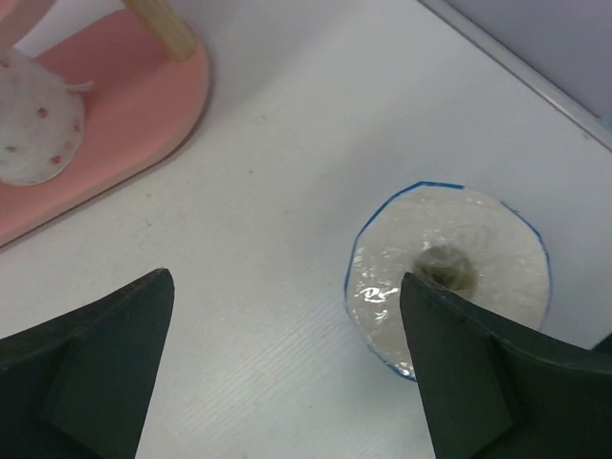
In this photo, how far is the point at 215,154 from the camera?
0.39 metres

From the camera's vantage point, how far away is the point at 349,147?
367 mm

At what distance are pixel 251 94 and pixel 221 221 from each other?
12.8 cm

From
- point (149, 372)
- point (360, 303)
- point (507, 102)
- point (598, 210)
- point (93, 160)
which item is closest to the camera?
point (149, 372)

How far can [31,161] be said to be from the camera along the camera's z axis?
14.27 inches

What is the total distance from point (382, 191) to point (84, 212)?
0.970 feet

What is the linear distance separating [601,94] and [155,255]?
41.2 cm

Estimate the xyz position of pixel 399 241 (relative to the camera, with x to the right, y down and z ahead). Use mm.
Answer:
(52, 7, 235)

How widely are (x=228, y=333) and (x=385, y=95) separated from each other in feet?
0.82

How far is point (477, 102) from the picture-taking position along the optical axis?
1.153ft

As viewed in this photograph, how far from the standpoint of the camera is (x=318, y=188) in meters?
0.36

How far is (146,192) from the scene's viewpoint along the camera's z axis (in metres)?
0.40

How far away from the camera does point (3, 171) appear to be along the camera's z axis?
361mm

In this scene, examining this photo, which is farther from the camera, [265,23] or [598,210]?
[265,23]

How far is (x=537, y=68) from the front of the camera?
36.5cm

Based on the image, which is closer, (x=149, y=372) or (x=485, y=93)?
(x=149, y=372)

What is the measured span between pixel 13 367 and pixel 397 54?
0.38 meters

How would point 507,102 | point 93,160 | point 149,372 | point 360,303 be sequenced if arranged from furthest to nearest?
point 93,160 → point 507,102 → point 360,303 → point 149,372

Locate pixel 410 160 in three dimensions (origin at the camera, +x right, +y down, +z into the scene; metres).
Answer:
(0.088, -0.059, 0.353)

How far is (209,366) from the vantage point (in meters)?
0.35

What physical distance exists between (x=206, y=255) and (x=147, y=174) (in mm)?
108

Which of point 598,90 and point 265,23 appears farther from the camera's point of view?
point 265,23

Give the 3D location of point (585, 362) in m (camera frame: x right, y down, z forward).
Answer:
(0.047, 0.023, 0.071)
